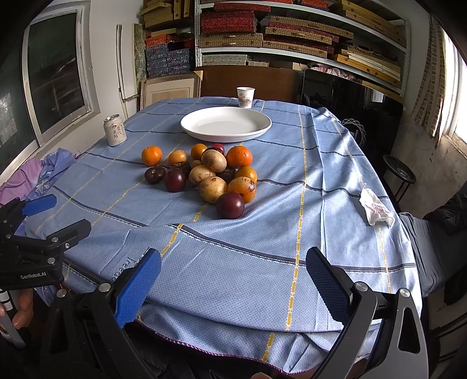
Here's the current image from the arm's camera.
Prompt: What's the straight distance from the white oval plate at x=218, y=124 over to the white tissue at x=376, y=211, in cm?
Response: I get 47.7 centimeters.

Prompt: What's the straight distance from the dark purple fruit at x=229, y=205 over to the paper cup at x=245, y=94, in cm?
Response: I get 56.6 centimeters.

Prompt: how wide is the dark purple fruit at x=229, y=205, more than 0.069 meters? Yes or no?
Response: no

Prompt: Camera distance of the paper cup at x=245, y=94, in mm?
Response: Roughly 619 millimeters from the viewpoint.

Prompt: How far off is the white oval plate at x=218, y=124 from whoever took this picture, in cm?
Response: Approximately 51.4 centimeters.

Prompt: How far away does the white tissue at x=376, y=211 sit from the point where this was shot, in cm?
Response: 25.3 centimeters or so.

